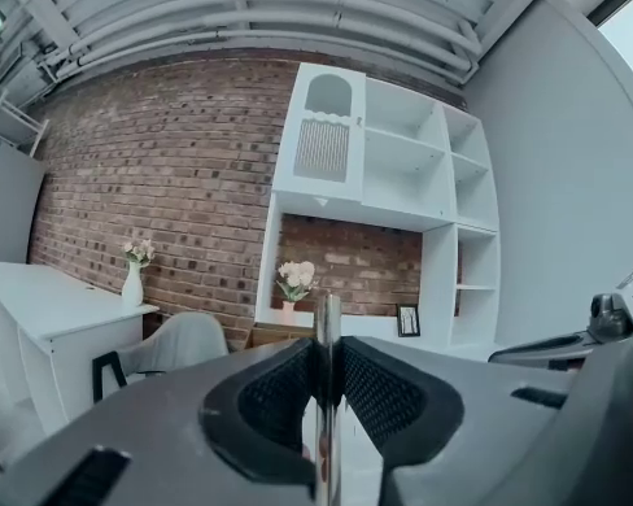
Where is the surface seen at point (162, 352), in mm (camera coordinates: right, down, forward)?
(-638, 419, 654)

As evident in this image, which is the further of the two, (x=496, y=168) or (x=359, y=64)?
(x=359, y=64)

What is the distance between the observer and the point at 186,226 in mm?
879

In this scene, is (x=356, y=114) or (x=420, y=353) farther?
(x=356, y=114)

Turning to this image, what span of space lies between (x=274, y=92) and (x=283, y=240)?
3.030ft

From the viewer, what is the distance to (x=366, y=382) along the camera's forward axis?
8.2 centimetres

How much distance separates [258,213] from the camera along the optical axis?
915mm

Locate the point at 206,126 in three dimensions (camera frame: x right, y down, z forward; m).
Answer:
(-0.637, -0.719, 0.918)

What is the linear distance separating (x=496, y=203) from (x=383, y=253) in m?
0.62

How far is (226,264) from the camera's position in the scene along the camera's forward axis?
886 mm

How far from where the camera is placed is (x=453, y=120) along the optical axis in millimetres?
795

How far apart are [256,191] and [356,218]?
0.51 meters

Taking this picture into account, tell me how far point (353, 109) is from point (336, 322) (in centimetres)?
83.2

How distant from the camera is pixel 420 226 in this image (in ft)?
2.63

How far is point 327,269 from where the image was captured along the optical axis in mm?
926

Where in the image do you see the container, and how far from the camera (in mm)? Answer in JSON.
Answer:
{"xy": [274, 334], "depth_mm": 449}

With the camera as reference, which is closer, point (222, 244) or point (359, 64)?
point (222, 244)

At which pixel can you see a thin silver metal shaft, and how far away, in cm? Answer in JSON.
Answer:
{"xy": [327, 314], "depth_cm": 10.1}

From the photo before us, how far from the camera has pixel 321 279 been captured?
0.92 metres
